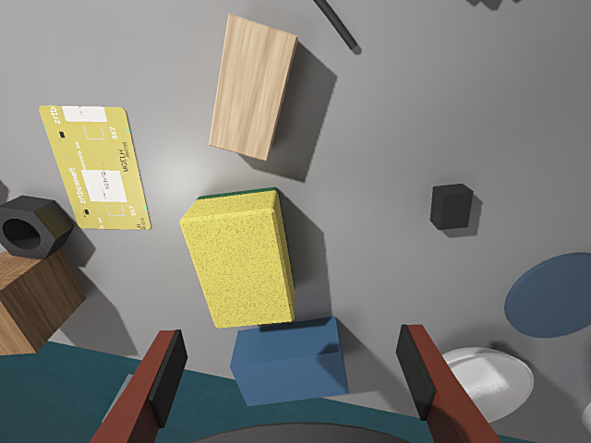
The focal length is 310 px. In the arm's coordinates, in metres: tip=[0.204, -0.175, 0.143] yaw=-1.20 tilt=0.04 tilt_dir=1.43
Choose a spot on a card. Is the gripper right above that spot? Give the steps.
Card: at (97, 165)
Where the gripper would land: (295, 224)
Error right in the picture: about -0.133 m
Error up in the picture: about 0.045 m
Picture right, in the arm's axes = (cos(yaw), sin(yaw)) = (cos(-1.20), sin(-1.20)) = (0.362, -0.932)
Picture up, in the arm's axes = (-sin(yaw), cos(yaw)) = (0.932, 0.362)
Move = error right * picture right + error up * picture up = -0.133 * (0.362, -0.932) + 0.045 * (0.932, 0.362) = (-0.006, 0.140) m
Target = tip + move = (0.204, -0.175) + (-0.006, 0.140) = (0.198, -0.035) m
Distance to move = sqrt((-0.006)^2 + 0.140^2) = 0.140 m
Lined up (within 0.02 m)? 0.140 >= 0.02, so no
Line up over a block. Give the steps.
Block: at (251, 87)
Where the gripper would land: (295, 224)
Error right in the picture: about -0.021 m
Error up in the picture: about 0.094 m
Picture right, in the arm's axes = (cos(yaw), sin(yaw)) = (cos(-1.20), sin(-1.20)) = (0.362, -0.932)
Picture up, in the arm's axes = (-sin(yaw), cos(yaw)) = (0.932, 0.362)
Move = error right * picture right + error up * picture up = -0.021 * (0.362, -0.932) + 0.094 * (0.932, 0.362) = (0.080, 0.054) m
Target = tip + move = (0.204, -0.175) + (0.080, 0.054) = (0.284, -0.121) m
Distance to move = sqrt(0.080^2 + 0.054^2) = 0.097 m
Lined up already (within 0.02 m)? 0.097 >= 0.02, so no
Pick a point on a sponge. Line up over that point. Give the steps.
Sponge: at (242, 257)
Where the gripper would land: (295, 224)
Error right in the picture: about -0.032 m
Error up in the picture: about -0.003 m
Picture right, in the arm's axes = (cos(yaw), sin(yaw)) = (cos(-1.20), sin(-1.20)) = (0.362, -0.932)
Picture up, in the arm's axes = (-sin(yaw), cos(yaw)) = (0.932, 0.362)
Move = error right * picture right + error up * picture up = -0.032 * (0.362, -0.932) + (-0.003) * (0.932, 0.362) = (-0.014, 0.029) m
Target = tip + move = (0.204, -0.175) + (-0.014, 0.029) = (0.190, -0.146) m
Distance to move = sqrt((-0.014)^2 + 0.029^2) = 0.032 m
Lined up already (within 0.02 m)? 0.032 >= 0.02, so no
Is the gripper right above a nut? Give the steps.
Nut: at (25, 234)
Where the gripper would land: (295, 224)
Error right in the picture: about -0.196 m
Error up in the picture: about -0.003 m
Picture right, in the arm's axes = (cos(yaw), sin(yaw)) = (cos(-1.20), sin(-1.20)) = (0.362, -0.932)
Picture up, in the arm's axes = (-sin(yaw), cos(yaw)) = (0.932, 0.362)
Move = error right * picture right + error up * picture up = -0.196 * (0.362, -0.932) + (-0.003) * (0.932, 0.362) = (-0.074, 0.182) m
Target = tip + move = (0.204, -0.175) + (-0.074, 0.182) = (0.130, 0.007) m
Distance to move = sqrt((-0.074)^2 + 0.182^2) = 0.196 m
Lined up (within 0.02 m)? 0.196 >= 0.02, so no
